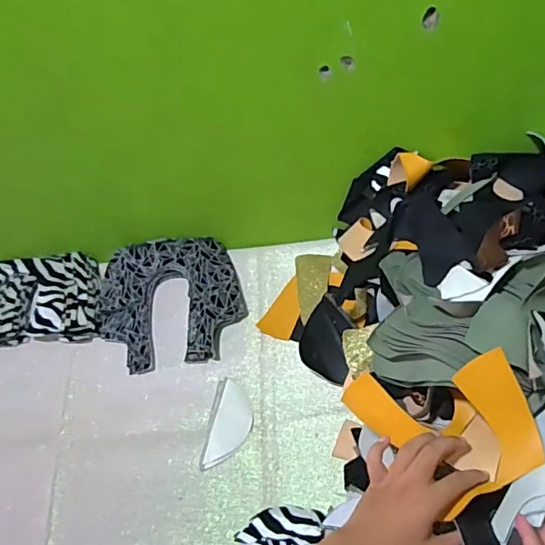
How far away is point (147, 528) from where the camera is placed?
620 mm

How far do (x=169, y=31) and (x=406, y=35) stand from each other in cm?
23.4

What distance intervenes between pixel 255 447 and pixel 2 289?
1.470 ft

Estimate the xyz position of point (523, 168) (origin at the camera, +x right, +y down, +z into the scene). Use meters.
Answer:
(0.314, -0.124, 0.642)

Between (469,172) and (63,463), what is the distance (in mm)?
625

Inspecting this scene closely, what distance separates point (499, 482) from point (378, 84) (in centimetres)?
43.1

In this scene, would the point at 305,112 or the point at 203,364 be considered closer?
the point at 305,112

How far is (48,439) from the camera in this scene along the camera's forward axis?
28.18 inches

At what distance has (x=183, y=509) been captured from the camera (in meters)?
0.619

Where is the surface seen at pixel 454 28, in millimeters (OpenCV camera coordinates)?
(186, -234, 548)

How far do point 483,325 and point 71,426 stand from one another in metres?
0.546

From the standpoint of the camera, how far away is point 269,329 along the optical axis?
0.737 metres

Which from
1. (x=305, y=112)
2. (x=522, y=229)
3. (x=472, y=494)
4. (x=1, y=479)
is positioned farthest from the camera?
(x=1, y=479)

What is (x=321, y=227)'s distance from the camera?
78.0cm

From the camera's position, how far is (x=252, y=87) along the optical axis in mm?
636

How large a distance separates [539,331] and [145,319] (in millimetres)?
530

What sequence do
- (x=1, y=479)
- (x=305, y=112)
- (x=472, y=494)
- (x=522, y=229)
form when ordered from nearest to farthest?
(x=472, y=494), (x=522, y=229), (x=305, y=112), (x=1, y=479)

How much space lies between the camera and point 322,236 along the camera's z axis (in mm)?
790

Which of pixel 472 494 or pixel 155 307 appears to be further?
pixel 155 307

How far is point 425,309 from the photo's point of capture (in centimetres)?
54.0

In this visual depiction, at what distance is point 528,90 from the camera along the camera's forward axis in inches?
23.21

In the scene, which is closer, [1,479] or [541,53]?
[541,53]

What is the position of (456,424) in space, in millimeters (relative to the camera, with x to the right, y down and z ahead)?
(189, 157, 498)
